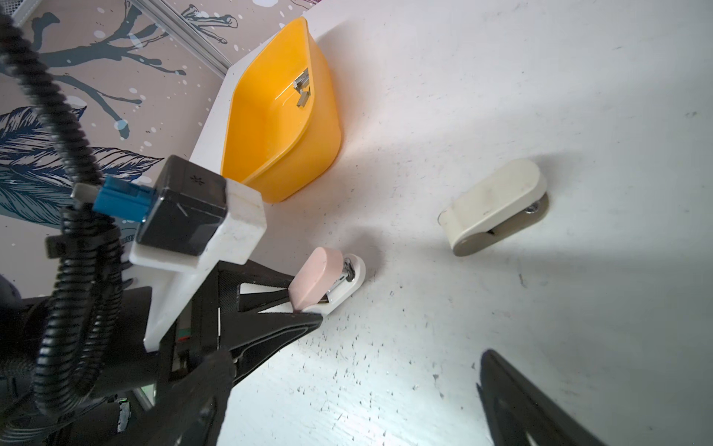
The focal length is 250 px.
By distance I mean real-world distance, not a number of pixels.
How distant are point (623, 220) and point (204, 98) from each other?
91.4cm

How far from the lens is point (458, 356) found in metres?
0.162

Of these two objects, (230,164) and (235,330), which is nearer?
(235,330)

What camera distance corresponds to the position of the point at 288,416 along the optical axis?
0.220 m

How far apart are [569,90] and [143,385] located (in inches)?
12.89

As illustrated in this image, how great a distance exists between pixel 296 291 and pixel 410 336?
3.56 inches

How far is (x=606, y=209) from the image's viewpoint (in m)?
0.146

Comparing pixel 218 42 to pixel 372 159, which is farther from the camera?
pixel 218 42

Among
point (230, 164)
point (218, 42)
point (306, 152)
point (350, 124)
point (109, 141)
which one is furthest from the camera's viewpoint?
point (218, 42)

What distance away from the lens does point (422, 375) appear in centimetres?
17.0

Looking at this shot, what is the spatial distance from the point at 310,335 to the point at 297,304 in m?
0.064

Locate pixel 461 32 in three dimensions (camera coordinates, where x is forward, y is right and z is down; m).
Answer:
(0.257, 0.109, -0.180)

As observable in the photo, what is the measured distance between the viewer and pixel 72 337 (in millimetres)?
104

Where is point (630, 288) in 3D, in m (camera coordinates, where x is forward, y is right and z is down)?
(0.129, 0.142, 0.034)

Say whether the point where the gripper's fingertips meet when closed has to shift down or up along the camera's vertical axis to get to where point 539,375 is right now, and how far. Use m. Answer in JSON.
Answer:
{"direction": "down", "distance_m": 0.030}

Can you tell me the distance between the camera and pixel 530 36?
21.1cm

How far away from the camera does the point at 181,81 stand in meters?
0.696

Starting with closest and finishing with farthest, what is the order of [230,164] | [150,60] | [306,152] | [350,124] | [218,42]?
[306,152], [350,124], [230,164], [150,60], [218,42]

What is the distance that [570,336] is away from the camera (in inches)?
5.35

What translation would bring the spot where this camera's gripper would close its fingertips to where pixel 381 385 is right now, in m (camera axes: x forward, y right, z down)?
(0.089, 0.020, 0.064)

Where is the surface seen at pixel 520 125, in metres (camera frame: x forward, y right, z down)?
(0.190, 0.126, -0.066)

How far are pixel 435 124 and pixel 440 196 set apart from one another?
71 millimetres

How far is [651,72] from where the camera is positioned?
15.5 centimetres

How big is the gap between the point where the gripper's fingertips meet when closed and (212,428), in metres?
0.050

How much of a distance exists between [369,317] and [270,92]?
1.285 feet

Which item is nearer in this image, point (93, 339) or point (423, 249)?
point (93, 339)

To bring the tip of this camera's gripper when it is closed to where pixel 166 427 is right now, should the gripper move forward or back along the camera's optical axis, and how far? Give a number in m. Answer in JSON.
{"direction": "back", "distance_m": 0.032}
